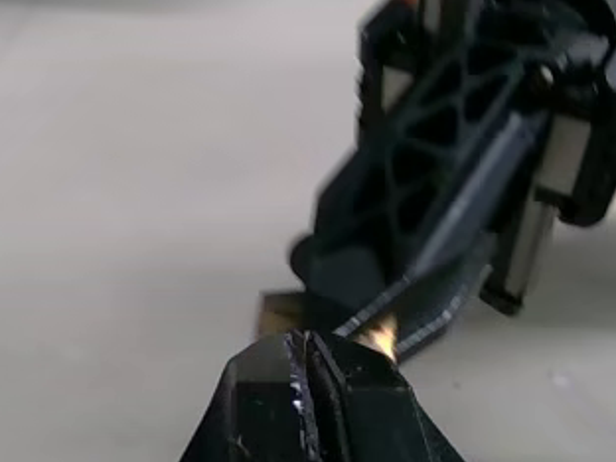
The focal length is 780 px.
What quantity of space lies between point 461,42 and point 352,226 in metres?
0.05

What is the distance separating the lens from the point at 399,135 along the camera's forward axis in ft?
0.45

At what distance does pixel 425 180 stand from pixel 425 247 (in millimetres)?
13

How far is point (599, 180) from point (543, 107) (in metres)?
0.02

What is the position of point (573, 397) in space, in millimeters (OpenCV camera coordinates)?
(95, 61, 286)

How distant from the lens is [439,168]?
13.3 cm

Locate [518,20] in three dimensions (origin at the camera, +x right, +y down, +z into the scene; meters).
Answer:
(0.041, -0.041, 0.162)

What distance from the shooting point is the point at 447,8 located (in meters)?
0.16

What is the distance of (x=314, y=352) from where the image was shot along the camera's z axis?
0.08 metres

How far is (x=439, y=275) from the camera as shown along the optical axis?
12.6 centimetres

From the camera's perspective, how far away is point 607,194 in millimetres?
165

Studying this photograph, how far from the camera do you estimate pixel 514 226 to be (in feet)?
0.59

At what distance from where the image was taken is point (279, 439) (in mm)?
69

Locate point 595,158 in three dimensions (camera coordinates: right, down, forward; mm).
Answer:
(56, -14, 160)

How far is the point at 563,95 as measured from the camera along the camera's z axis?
6.08 inches
